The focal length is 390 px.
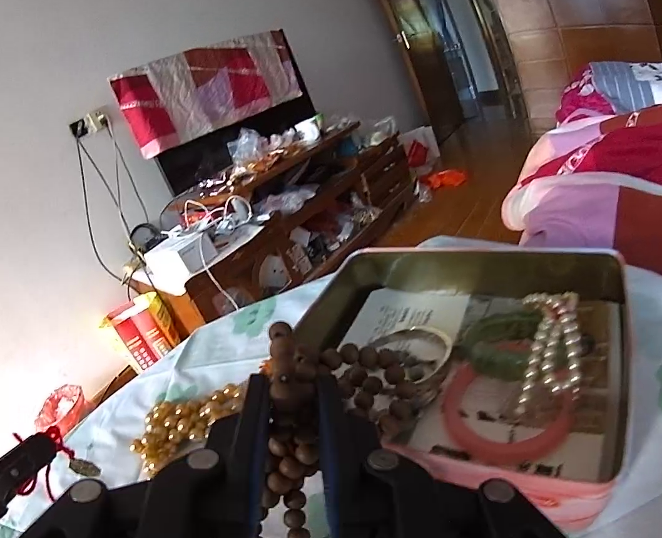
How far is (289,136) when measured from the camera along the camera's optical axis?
4.835 ft

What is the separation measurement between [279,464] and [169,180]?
140.8 cm

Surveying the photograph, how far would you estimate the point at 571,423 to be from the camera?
0.509 ft

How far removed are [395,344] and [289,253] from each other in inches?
46.68

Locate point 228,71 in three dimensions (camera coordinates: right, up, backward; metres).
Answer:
(-0.412, 0.845, -1.432)

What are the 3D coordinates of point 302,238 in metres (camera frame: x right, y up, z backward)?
(-0.111, 0.118, -1.501)

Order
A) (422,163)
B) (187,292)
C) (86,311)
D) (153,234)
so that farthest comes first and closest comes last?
1. (422,163)
2. (153,234)
3. (86,311)
4. (187,292)

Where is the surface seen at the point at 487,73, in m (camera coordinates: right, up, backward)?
(1.679, 2.038, -3.416)

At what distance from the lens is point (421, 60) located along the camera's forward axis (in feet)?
9.23

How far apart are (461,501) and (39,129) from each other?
1.55 meters

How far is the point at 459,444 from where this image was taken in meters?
0.17

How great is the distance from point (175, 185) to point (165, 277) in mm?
421

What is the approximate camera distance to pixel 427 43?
9.637 ft

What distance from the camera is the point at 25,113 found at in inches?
38.61

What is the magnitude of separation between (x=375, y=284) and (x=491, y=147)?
8.991 ft

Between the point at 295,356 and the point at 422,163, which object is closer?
the point at 295,356

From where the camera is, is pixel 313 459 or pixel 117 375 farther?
pixel 117 375

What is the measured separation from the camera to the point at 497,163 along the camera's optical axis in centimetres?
227.4

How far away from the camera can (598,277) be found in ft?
0.65

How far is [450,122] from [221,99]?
237.8 centimetres

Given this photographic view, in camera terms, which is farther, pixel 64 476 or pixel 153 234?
pixel 153 234

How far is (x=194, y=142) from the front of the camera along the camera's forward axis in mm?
1373

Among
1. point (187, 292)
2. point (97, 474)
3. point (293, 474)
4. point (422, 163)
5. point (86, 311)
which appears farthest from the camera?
point (422, 163)
